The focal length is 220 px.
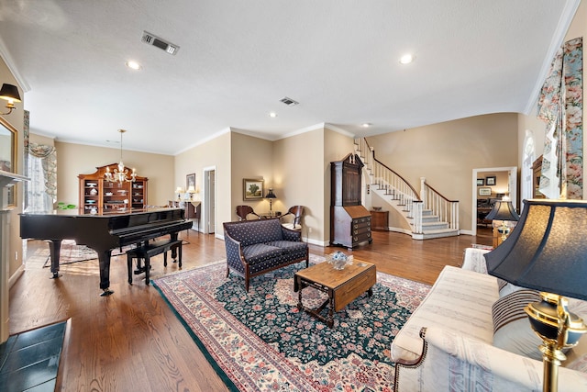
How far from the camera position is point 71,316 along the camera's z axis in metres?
2.27

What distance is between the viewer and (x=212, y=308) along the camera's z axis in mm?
2416

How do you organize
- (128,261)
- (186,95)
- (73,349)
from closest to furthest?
(73,349) < (128,261) < (186,95)

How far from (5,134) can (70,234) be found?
1.46 m

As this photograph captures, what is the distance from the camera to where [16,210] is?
3162mm

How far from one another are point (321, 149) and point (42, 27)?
4427 mm

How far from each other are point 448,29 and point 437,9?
36cm

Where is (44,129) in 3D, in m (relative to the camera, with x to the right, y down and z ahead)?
(-6.40, -1.70, 5.62)

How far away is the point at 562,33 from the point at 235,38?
10.6 feet

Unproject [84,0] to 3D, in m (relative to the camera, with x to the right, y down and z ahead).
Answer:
(-1.76, -1.64, 1.84)

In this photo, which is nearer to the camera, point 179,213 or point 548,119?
point 548,119

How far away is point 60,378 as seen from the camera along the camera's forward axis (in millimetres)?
1530

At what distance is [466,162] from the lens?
22.1ft

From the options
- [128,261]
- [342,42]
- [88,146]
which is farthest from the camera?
[88,146]

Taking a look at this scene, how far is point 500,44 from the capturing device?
239 centimetres

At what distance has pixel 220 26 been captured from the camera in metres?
2.14

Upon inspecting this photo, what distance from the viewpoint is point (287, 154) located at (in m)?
6.07

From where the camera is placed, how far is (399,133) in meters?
8.01

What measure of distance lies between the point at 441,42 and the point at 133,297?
458 cm

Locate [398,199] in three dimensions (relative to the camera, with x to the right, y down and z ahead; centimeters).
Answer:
(344, 12, 716)

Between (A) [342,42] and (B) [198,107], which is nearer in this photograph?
(A) [342,42]

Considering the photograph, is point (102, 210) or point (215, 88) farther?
point (102, 210)

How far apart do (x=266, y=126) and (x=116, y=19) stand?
135 inches
